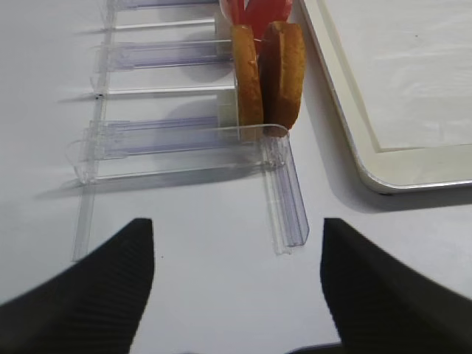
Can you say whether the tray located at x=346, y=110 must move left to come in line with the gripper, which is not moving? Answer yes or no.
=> Yes.
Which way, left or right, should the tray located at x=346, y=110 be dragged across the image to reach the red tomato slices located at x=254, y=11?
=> Left.
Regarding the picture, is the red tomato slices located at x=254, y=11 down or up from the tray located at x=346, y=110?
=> Up.
